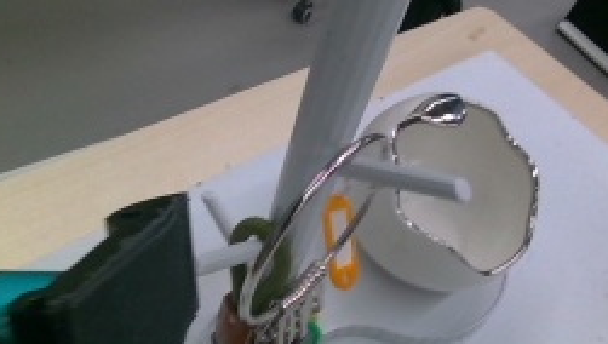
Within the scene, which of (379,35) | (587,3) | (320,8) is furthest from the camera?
(587,3)

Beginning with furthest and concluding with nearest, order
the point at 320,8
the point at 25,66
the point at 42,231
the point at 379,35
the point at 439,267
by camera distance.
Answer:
the point at 320,8 > the point at 25,66 > the point at 42,231 > the point at 439,267 > the point at 379,35

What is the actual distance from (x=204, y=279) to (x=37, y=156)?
2.999 ft

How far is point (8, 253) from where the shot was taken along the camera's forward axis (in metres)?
0.348

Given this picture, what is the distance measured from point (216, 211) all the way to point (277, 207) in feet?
0.213

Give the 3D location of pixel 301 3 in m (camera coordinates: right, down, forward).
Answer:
(-0.002, -0.508, 1.611)

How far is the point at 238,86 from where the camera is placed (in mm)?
1393

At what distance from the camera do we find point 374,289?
35.0 centimetres

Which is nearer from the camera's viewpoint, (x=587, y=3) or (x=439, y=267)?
(x=439, y=267)

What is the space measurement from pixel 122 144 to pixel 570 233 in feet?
1.268

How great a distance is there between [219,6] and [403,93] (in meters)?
1.180

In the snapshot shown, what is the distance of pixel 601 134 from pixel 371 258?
38.7 centimetres

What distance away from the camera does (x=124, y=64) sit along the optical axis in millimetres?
1342

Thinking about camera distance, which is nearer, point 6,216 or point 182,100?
point 6,216

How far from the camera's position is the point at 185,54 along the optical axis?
141.7 cm

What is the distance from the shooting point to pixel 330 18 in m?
0.138

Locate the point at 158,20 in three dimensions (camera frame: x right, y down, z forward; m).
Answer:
(-0.384, -0.406, 1.474)

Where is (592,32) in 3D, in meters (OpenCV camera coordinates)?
(1.145, -0.556, 1.980)

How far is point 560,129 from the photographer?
54.2 cm

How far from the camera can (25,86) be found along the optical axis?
4.024ft

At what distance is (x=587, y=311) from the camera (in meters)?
0.394

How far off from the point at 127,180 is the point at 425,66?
35.5cm

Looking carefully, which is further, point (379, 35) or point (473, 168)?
point (473, 168)
